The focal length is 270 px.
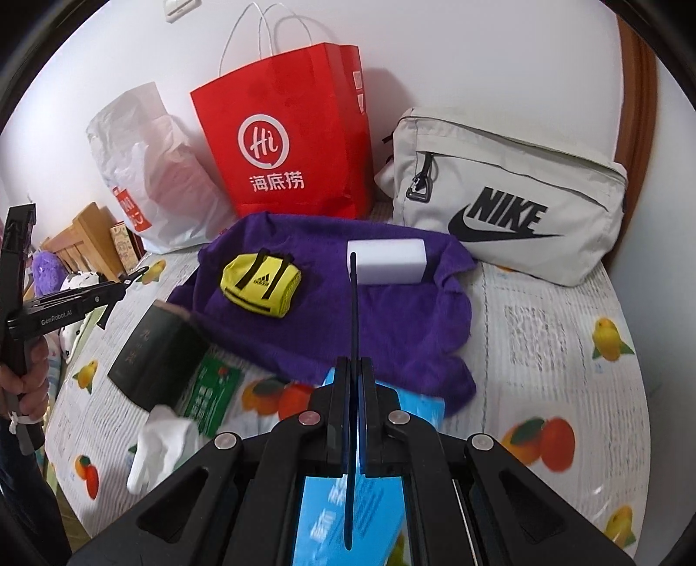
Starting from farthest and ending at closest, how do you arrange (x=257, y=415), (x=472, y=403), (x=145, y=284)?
(x=145, y=284)
(x=257, y=415)
(x=472, y=403)

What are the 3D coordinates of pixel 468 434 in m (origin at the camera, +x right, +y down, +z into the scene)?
(0.097, 0.117, 0.190)

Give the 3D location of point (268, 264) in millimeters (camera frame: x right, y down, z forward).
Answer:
(-110, -42, 333)

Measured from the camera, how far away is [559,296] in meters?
0.270

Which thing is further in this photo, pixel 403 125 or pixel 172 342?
pixel 403 125

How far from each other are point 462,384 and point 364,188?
1.004 ft

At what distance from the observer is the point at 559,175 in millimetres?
220

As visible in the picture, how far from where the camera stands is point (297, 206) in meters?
0.380

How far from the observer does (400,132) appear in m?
0.305

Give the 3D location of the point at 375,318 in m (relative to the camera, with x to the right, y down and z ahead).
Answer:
(0.023, 0.023, 0.282)

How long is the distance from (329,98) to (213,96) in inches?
7.03

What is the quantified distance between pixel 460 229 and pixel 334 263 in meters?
0.166

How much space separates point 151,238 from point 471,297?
0.539m

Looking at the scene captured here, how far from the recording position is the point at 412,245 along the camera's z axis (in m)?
0.268

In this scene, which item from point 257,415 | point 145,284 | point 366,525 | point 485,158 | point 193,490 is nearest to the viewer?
point 193,490

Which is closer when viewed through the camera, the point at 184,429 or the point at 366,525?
the point at 366,525

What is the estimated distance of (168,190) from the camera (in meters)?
0.337

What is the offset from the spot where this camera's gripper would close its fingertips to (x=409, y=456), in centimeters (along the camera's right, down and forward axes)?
(1.4, 0.7, -6.7)

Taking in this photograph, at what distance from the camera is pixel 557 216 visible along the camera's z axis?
23.3cm

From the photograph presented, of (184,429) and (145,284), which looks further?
(145,284)

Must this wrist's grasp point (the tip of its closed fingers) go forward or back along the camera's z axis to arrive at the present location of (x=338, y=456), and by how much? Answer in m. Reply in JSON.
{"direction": "back", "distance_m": 0.064}

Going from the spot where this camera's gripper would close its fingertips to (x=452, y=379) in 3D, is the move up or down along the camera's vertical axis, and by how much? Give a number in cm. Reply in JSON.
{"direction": "down", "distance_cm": 3.2}

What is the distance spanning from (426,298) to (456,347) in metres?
0.081

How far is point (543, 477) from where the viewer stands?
14.6 cm

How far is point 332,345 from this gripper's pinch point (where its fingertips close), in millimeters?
140

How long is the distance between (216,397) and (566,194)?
450 mm

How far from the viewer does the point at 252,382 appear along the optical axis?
25.2 centimetres
